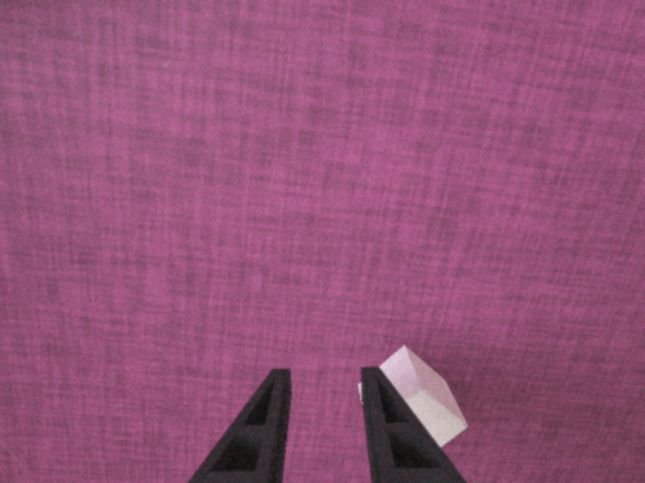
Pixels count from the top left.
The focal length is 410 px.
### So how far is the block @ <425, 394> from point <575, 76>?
0.129 m

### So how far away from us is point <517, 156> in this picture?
0.155 m

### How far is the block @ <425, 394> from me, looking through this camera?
0.156 m

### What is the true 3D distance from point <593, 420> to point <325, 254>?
0.163 m

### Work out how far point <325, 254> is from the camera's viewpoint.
0.165 m

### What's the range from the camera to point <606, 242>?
0.169 m

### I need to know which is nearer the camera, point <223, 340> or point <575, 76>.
Point <575, 76>

